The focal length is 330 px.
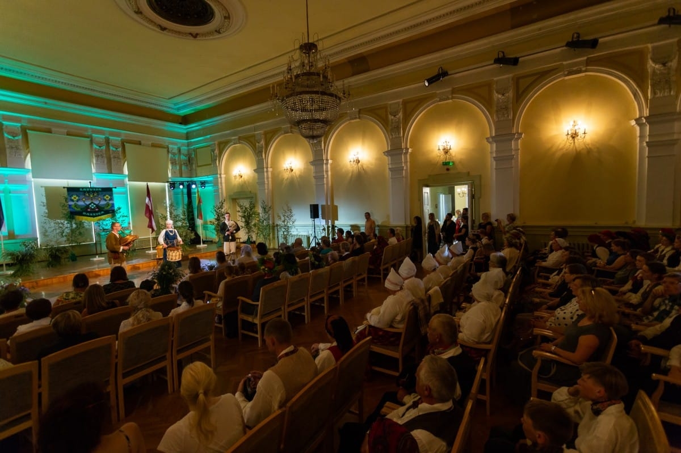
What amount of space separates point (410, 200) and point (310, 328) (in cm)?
527

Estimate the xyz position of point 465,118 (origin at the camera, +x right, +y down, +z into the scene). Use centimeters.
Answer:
(298, -257, 795)

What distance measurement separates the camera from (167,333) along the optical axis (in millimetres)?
2918

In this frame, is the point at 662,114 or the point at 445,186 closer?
the point at 662,114

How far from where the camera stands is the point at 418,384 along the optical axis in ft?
5.41

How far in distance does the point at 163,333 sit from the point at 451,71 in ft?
25.4

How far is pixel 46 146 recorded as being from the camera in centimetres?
993

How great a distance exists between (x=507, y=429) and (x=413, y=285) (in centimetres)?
132

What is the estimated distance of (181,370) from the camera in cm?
349

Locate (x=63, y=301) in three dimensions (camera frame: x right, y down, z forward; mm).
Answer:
(-3004, 820, 3623)

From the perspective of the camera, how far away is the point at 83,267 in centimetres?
898

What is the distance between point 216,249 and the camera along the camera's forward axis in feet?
39.3

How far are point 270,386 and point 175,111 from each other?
14.1 m

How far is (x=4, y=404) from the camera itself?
1983mm

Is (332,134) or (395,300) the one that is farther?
(332,134)

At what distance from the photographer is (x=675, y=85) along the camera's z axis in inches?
224

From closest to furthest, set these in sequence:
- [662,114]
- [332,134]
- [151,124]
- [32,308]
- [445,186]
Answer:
[32,308]
[662,114]
[445,186]
[332,134]
[151,124]

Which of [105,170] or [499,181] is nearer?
[499,181]

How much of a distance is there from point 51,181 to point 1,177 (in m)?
1.14

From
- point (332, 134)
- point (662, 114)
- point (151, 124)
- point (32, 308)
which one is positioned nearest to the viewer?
point (32, 308)

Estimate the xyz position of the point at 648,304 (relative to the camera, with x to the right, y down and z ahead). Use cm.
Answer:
(279, 70, 302)

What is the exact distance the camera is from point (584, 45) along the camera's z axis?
6.10 metres

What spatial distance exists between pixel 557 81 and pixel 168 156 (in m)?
12.9
